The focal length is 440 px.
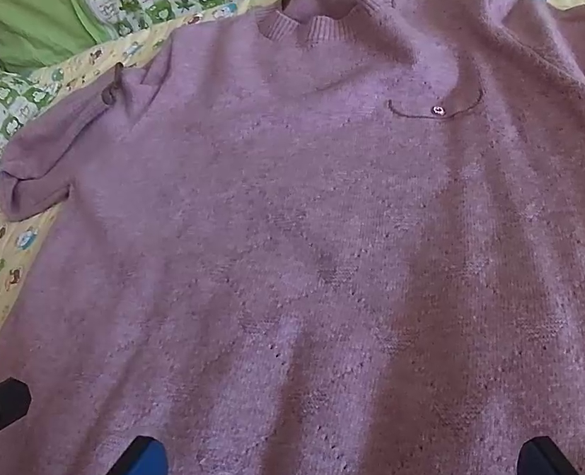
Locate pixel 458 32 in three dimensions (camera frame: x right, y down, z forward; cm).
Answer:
(13.7, -18.7, 33.4)

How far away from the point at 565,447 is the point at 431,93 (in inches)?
10.31

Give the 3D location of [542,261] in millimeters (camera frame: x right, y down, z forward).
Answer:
(123, 8, 190)

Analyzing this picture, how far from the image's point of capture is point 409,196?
0.852 ft

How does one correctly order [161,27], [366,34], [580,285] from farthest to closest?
[161,27] > [366,34] > [580,285]

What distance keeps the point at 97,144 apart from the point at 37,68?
1.290 feet

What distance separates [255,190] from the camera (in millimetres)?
303

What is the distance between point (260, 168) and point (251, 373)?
159 millimetres

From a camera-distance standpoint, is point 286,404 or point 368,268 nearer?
point 286,404

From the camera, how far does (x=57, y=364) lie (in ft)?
0.84

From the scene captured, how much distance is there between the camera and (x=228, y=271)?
0.854 feet

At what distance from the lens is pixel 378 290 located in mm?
224

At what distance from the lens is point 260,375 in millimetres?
207

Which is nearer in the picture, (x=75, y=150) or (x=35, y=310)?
(x=35, y=310)

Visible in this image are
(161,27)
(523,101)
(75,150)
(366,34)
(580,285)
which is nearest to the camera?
(580,285)

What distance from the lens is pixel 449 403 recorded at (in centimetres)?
16.1

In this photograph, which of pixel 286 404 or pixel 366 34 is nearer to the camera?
pixel 286 404

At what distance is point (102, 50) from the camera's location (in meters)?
0.58

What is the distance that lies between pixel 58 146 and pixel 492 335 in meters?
0.51

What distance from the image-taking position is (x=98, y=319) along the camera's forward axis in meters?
0.27

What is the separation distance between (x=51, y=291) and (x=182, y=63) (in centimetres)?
26.5

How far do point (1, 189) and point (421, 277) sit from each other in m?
0.52

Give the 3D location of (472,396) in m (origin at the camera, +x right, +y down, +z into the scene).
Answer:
(0.074, 0.064, 0.159)
